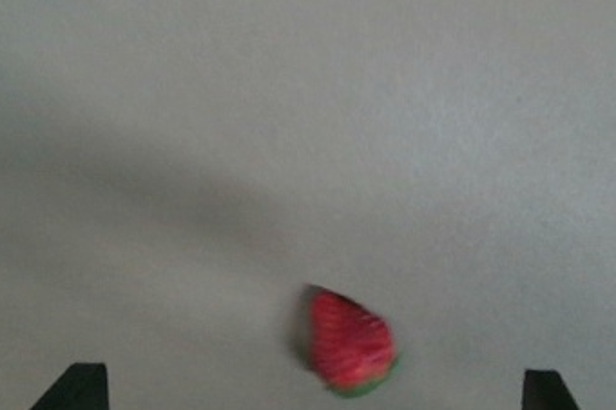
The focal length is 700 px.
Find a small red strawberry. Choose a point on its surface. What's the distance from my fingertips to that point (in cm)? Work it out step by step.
Where the fingertips would meet: at (316, 409), depth ≈ 16.4 cm
Small red strawberry: at (352, 340), depth ≈ 26.3 cm
Forward = object depth − fingertip depth = 26.3 − 16.4 = 9.9 cm
Right of the fingertips ≈ 0.7 cm
Down from the fingertips ≈ 1.1 cm
Total distance = √(forward² + right² + down²) = √(9.9² + 0.7² + 1.1²) = 10.0 cm
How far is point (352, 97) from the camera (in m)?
0.254
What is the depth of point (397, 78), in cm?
25.7
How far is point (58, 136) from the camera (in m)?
0.234
